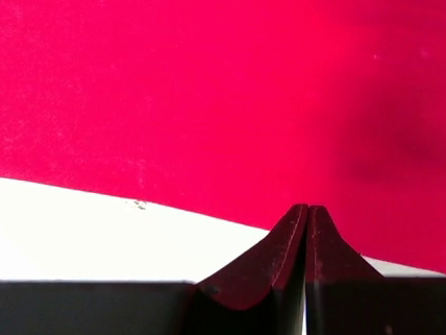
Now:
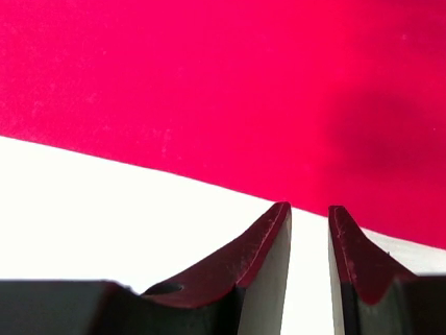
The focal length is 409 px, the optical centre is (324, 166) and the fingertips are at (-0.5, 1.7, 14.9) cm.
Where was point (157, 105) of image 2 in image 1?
[129, 136]
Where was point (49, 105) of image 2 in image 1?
[19, 141]
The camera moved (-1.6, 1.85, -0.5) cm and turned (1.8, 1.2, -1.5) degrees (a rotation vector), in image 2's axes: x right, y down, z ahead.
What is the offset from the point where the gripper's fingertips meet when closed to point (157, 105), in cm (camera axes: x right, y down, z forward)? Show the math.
In image 1: (129, 136)
Lens distortion: small
Without the rotation = (129, 136) rotated by (-1.8, -1.2, 1.5) degrees = (119, 143)
Parallax in x = 119 - 157 = -38 px
Pixels from centre = 119 - 324 = -205 px
Depth = (focal length * move right - pixels from centre * move ahead) / parallax = (409 * (-1.6) - (-205) * (-0.5)) / (-38) = (-654.4 - 102.5) / (-38) = -756.9 / (-38) = 19.9 cm
Right of the camera = (x - centre x) * depth / focal length = (157 - 324) * 19.9 / 409 = -8.1 cm
Down from the camera = (y - centre y) * depth / focal length = (105 - 166) * 19.9 / 409 = -3.0 cm
Offset = (right, down, depth) - fingertips = (-8.1, -3.0, 19.9) - (-0.5, 1.7, 14.9) = (-7.6, -4.7, 5.0) cm
Between the fingers? no
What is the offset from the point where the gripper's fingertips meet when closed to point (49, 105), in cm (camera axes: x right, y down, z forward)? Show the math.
In image 1: (19, 141)
Lens distortion: small
Without the rotation = (19, 141) rotated by (-1.8, -1.2, 1.5) degrees = (7, 145)
Parallax in x = 7 - 49 = -42 px
Pixels from centre = 7 - 324 = -317 px
Depth = (focal length * move right - pixels from centre * move ahead) / parallax = (409 * (-1.6) - (-317) * (-0.5)) / (-42) = (-654.4 - 158.5) / (-42) = -812.9 / (-42) = 19.4 cm
Right of the camera ≈ -13.3 cm
Down from the camera ≈ -2.9 cm
Offset = (right, down, depth) - fingertips = (-13.3, -2.9, 19.4) - (-0.5, 1.7, 14.9) = (-12.8, -4.6, 4.5) cm
Between the fingers? no
